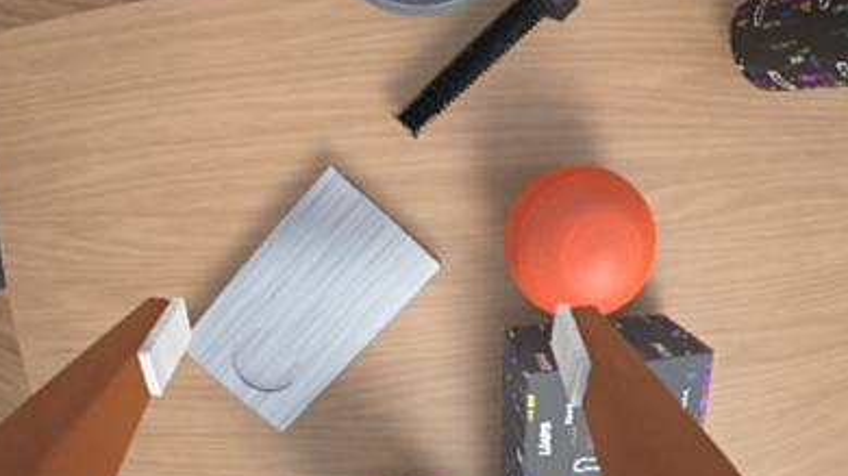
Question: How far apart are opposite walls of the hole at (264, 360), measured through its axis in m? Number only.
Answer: 0.034

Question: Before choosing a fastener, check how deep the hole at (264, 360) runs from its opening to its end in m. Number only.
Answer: 0.003

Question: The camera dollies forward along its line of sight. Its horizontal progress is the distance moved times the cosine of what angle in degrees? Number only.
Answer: 79

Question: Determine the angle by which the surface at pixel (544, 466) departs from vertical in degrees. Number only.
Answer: 90

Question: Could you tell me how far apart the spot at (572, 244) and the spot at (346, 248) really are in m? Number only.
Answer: 0.104

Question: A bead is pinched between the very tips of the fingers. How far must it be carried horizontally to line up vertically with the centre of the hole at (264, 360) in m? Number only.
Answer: 0.093

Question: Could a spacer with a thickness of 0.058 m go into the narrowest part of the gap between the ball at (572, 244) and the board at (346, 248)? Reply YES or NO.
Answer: NO.

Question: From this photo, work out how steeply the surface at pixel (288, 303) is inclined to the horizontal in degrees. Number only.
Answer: 0

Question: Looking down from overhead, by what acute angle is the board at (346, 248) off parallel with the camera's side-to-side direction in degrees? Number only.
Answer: 47

